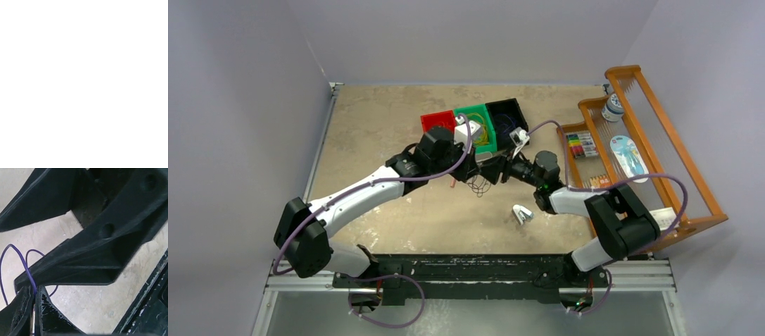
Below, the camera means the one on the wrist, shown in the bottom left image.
Using depth, how far is point (x=84, y=307) from point (x=115, y=291) (mm)? No need to be exact. Tell me briefly.
Around 69 mm.

Say the depth of point (x=73, y=243). (in mm) No need to be exact. Answer in a sentence.
Its depth is about 135 mm.

depth of point (x=158, y=311)
(in mm) No need to be exact. Answer in a sentence.
It's 425 mm away.

From the camera, how far is point (x=84, y=307) (mm)? No need to be exact. Answer in a sentence.
The camera is 358 mm from point (x=84, y=307).

how far away is point (x=115, y=291) from the camera in this shot
(in mm) No need to be exact. Tell me briefly.
Depth: 394 mm.

Verify: point (x=76, y=225) has smaller depth from the camera than point (x=101, y=229). Yes or no?
no

